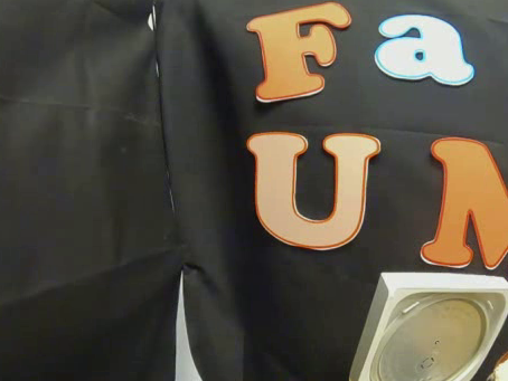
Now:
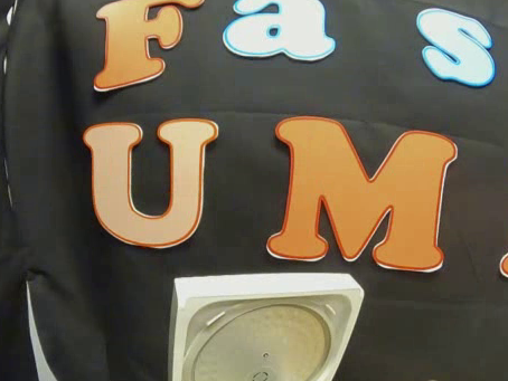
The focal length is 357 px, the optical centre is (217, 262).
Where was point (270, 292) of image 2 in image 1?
[453, 287]
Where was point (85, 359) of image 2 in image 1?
[225, 350]
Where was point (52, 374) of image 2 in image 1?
[192, 363]
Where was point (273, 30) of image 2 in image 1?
[419, 54]
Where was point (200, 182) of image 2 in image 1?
[363, 192]
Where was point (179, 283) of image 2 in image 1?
[386, 276]
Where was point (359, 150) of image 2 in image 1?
[501, 169]
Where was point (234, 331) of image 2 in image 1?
[419, 319]
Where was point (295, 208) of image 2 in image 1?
[447, 219]
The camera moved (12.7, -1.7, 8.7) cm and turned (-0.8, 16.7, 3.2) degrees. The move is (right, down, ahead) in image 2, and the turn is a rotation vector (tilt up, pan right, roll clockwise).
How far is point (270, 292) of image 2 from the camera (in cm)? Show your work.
In image 1: (453, 287)
Lens distortion: too large to triangulate
Estimated depth: about 37.1 cm
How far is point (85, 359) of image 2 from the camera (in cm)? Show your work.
In image 1: (225, 350)
Lens distortion: too large to triangulate
Estimated depth: about 99.9 cm
